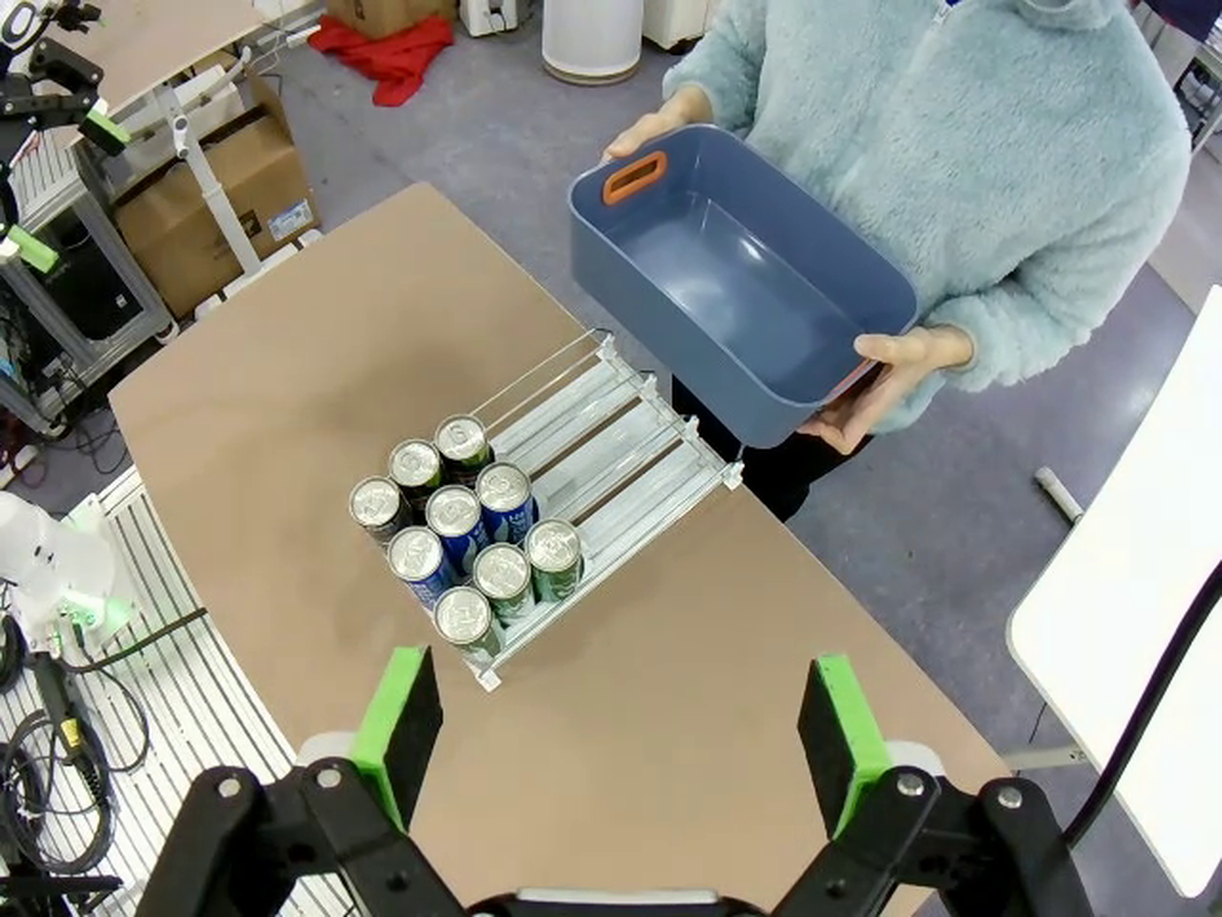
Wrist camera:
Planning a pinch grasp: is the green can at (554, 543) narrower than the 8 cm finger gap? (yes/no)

Yes.

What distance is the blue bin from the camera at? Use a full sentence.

From the lens, the blue bin is about 67 cm away.

